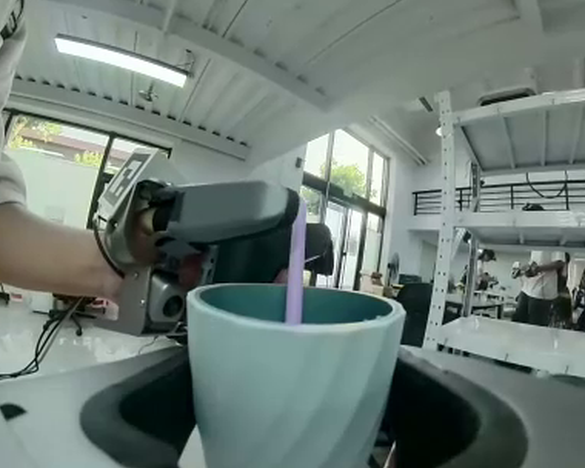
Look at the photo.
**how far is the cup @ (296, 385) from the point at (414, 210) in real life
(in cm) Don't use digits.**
Seven hundred nineteen centimetres.

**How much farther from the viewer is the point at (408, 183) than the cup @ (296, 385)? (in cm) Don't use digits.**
Five hundred ninety-two centimetres.

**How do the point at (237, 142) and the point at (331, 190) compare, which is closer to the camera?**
The point at (237, 142).

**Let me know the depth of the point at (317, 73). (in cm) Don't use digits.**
One hundred eighty-seven centimetres.

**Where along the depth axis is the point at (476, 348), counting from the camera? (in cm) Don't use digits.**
Fifty-seven centimetres.

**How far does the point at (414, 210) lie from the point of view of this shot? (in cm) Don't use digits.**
Six hundred twenty-seven centimetres.

